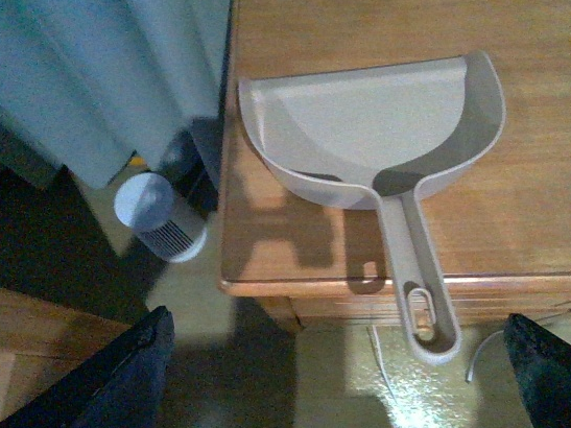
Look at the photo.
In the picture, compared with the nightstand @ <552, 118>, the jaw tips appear lower.
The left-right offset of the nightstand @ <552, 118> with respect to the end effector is 22.6 centimeters right.
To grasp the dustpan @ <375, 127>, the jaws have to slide right.
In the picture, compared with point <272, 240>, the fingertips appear lower.
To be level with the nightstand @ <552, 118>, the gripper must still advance 31.1 centimeters.
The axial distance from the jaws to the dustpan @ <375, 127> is 31.9 centimeters.
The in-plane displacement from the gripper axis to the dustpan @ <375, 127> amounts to 6.3 centimeters right and 3.9 centimeters down.
